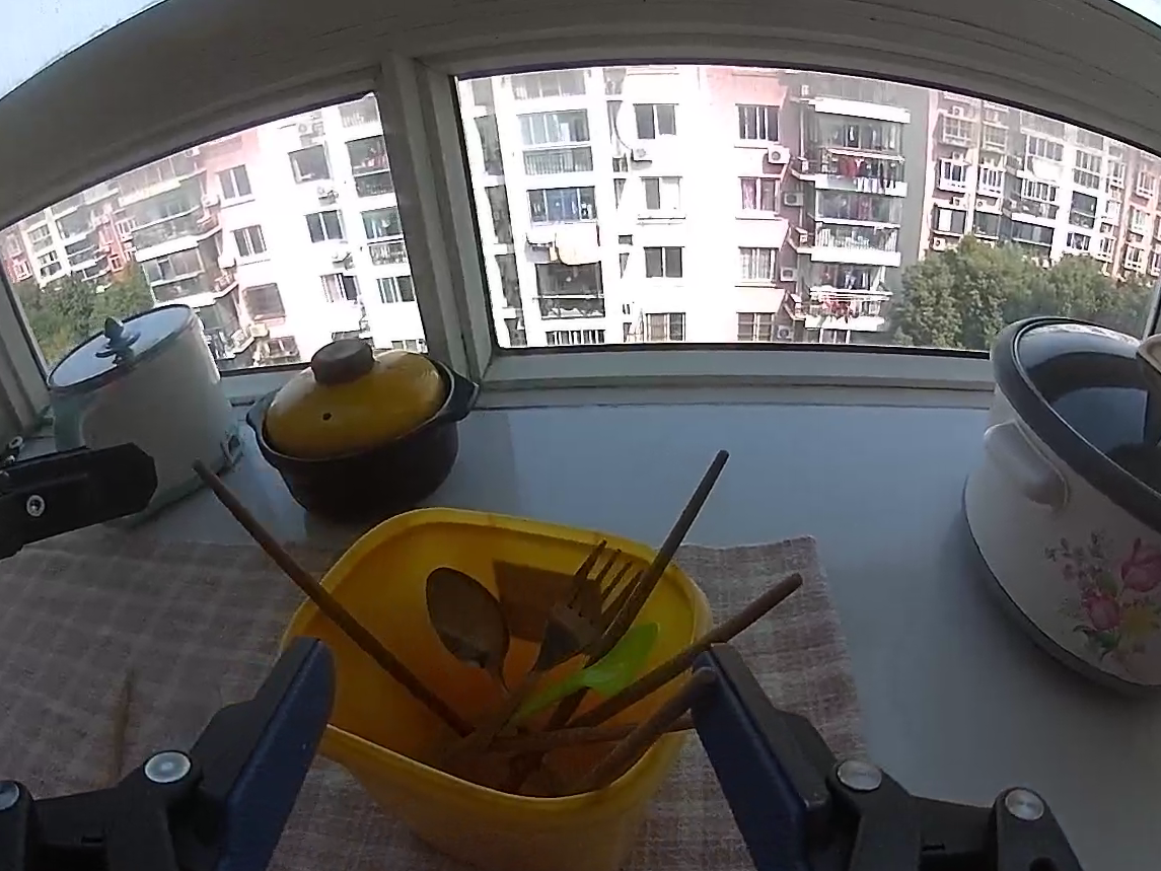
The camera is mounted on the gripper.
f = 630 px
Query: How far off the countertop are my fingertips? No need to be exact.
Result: 20 centimeters
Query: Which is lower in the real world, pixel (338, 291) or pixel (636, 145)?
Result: pixel (338, 291)
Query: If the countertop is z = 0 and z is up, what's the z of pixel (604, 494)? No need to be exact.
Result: 0 centimeters
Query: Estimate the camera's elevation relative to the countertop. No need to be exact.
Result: 31 centimeters
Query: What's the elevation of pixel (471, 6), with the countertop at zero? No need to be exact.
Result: 37 centimeters
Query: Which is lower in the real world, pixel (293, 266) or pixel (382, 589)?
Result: pixel (382, 589)
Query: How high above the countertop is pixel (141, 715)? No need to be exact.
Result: 0 centimeters
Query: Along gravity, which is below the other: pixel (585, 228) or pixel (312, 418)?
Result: pixel (312, 418)
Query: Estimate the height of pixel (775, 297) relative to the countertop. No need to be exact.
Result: 8 centimeters
